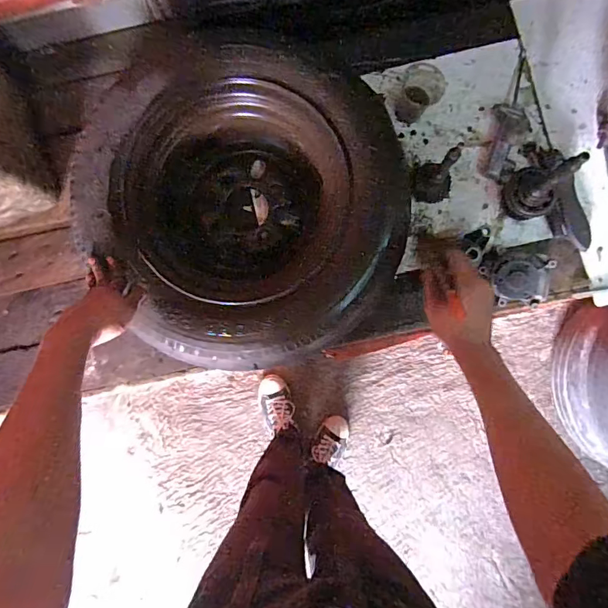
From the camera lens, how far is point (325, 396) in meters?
1.36

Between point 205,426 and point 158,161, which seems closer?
point 158,161

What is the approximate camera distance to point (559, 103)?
2.576 ft

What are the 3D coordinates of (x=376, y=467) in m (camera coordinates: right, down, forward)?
(0.225, 0.509, 1.375)

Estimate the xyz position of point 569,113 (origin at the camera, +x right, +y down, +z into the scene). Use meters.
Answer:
(0.463, -0.331, 0.782)

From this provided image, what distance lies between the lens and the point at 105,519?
1.48 meters

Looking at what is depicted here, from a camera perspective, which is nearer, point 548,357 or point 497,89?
point 497,89

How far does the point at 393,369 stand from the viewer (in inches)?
55.11

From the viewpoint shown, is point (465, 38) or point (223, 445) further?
point (223, 445)

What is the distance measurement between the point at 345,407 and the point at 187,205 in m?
0.86

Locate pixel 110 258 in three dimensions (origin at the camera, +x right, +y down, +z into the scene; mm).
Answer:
(-273, -64, 633)

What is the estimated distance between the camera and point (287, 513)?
92.3 cm

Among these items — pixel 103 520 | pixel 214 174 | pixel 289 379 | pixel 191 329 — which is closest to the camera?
pixel 191 329

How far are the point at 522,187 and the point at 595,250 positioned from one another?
17.7 cm

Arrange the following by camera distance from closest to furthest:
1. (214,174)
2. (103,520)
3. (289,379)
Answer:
(214,174) → (289,379) → (103,520)

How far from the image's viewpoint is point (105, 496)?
1475 millimetres

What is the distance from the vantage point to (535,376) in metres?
1.36

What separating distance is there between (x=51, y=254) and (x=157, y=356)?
258mm

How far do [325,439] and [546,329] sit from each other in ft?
2.48

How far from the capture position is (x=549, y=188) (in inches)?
27.66

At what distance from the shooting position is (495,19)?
2.580 feet

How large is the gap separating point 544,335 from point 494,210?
30.32 inches

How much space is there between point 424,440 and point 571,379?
1.486ft
